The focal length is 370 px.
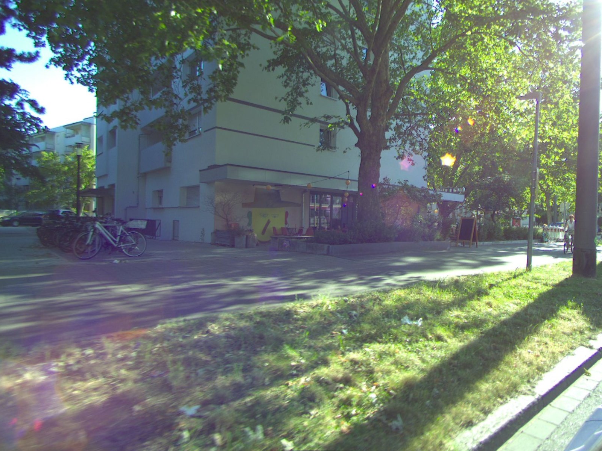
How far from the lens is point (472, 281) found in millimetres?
7579

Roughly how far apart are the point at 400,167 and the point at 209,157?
13.2 metres

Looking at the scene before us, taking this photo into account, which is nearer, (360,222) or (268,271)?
(268,271)

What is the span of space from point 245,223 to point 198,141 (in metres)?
4.36

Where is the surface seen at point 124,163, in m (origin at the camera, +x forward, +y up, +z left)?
(23.33, 3.68, 10.89)

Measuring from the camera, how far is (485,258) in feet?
38.4

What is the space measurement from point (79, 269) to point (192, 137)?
39.8 ft

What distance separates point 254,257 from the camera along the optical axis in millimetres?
9768

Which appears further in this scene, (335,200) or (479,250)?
(335,200)

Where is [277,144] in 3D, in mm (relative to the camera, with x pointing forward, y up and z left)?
(18272, 3841, 1158)

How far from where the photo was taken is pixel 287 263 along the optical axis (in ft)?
28.9

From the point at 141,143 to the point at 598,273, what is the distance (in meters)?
23.7

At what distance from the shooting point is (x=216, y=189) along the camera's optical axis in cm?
1634

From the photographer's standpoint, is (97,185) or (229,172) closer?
(229,172)

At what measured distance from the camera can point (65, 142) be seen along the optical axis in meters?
59.5

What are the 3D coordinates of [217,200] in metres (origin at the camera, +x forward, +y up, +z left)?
(14.39, 0.93, 3.19)

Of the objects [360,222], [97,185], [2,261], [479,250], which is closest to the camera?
[2,261]

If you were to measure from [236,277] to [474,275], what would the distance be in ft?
17.1

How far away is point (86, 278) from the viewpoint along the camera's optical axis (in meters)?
6.28

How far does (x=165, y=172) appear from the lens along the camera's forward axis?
830 inches

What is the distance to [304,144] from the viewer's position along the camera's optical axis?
19362 mm

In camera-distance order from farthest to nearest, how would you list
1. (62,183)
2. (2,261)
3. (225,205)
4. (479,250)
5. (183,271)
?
(62,183) > (225,205) > (479,250) > (2,261) > (183,271)

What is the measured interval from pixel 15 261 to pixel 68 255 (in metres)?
1.52
